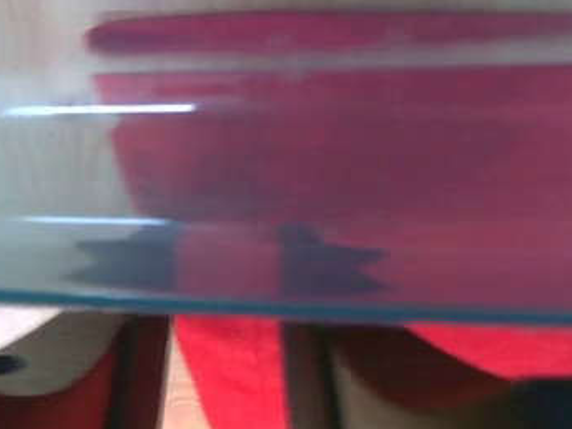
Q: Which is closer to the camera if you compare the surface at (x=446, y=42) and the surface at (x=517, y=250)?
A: surface at (x=446, y=42)
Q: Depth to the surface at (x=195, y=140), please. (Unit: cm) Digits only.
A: 13.2
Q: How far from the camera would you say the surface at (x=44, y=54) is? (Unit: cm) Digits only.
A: 11.9
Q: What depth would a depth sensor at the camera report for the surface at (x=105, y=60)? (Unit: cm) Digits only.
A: 11.9
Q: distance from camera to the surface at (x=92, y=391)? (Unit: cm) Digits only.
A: 6.5
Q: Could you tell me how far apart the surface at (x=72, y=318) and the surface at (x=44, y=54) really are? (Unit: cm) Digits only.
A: 5.5
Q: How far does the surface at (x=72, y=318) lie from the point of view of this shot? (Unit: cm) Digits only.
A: 9.3
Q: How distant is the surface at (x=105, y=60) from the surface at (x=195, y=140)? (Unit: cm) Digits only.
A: 2.5
